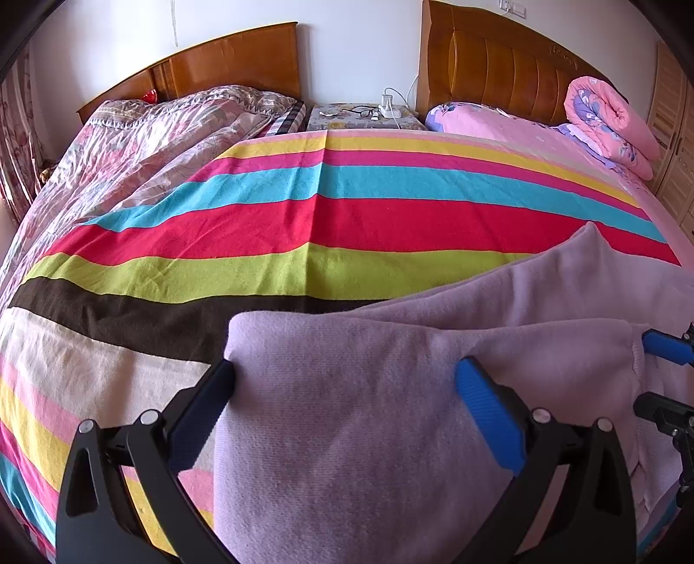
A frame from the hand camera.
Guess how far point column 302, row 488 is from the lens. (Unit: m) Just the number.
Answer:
0.074
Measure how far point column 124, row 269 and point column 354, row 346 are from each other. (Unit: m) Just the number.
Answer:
0.212
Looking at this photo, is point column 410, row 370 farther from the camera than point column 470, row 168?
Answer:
nope
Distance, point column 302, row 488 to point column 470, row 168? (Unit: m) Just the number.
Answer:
0.328
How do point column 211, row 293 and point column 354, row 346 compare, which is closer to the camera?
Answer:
point column 354, row 346
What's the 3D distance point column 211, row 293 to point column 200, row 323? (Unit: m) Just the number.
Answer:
0.023
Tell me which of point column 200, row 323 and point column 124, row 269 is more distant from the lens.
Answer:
point column 124, row 269
